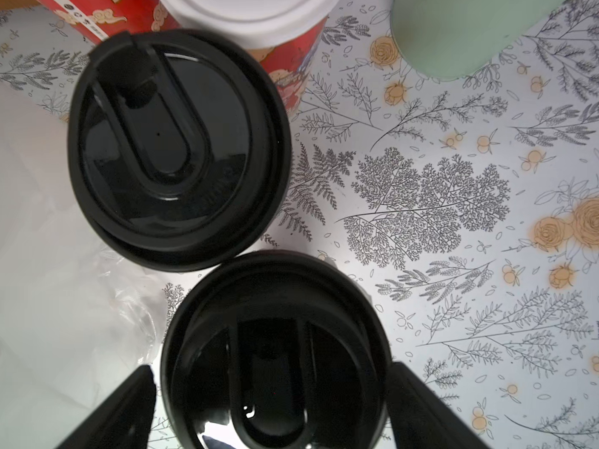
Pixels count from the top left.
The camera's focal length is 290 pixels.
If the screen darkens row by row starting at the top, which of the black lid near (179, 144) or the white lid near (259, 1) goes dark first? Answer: the white lid
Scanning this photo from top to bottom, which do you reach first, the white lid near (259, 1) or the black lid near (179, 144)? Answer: the white lid
